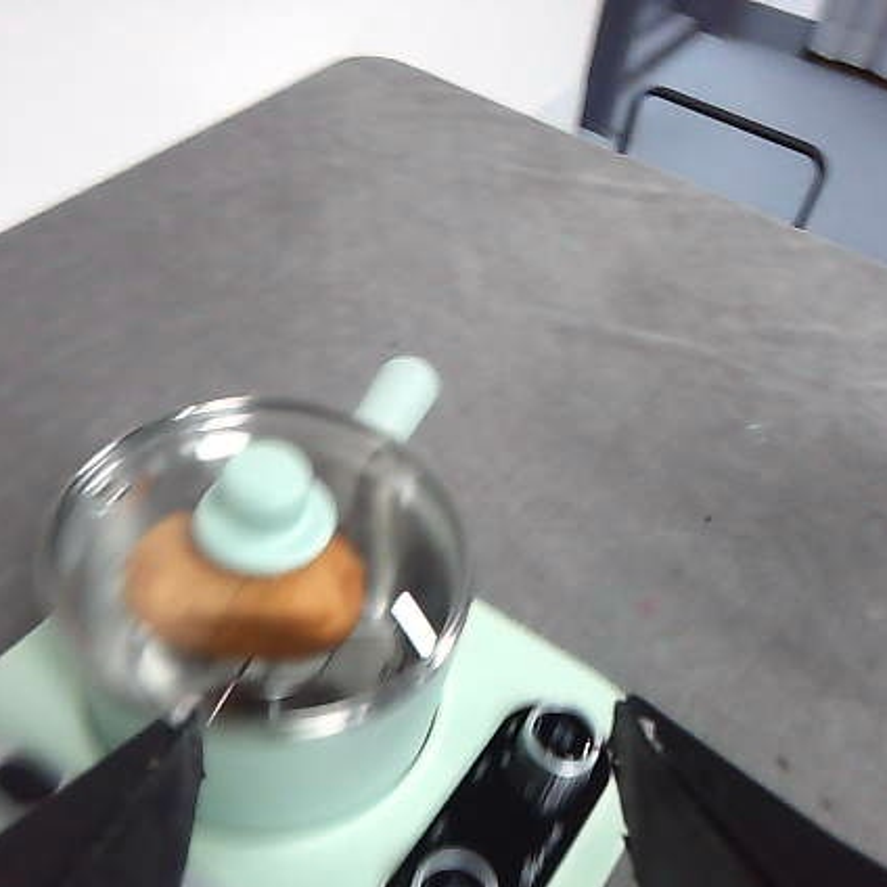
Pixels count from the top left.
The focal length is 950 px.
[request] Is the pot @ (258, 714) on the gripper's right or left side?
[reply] Left, that's it.
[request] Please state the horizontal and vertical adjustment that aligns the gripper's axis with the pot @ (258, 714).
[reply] Shift 2.0 inches left and 4.1 inches down.
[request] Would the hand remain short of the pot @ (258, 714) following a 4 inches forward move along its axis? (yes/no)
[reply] yes
